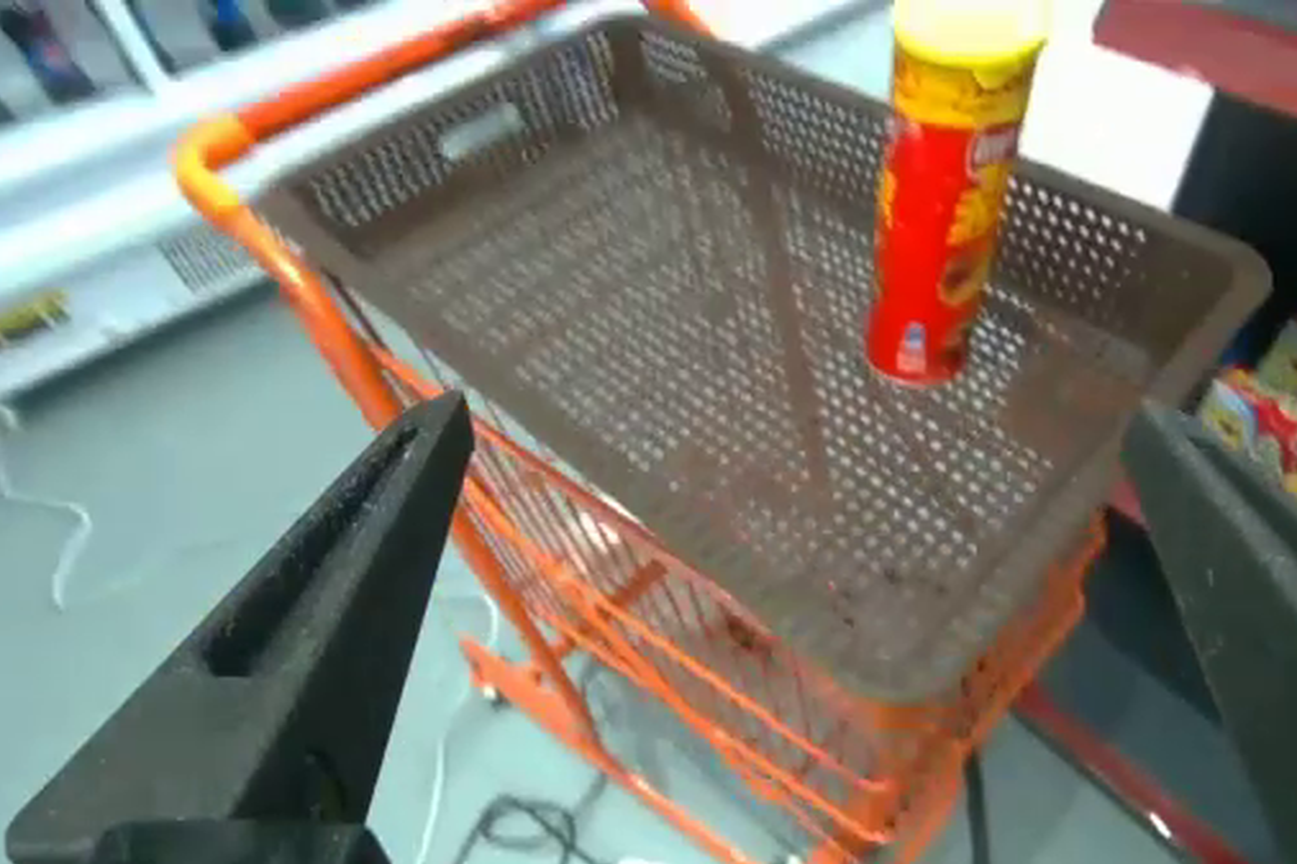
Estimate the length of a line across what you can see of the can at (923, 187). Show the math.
True size: about 6.1 cm
Opposite edges: (879, 184), (1004, 194)
Apparent size = sqrt((1004 - 879)^2 + (194 - 184)^2) = 125 px
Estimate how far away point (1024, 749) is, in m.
1.111
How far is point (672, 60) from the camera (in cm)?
64.9
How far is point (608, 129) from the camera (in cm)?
67.6
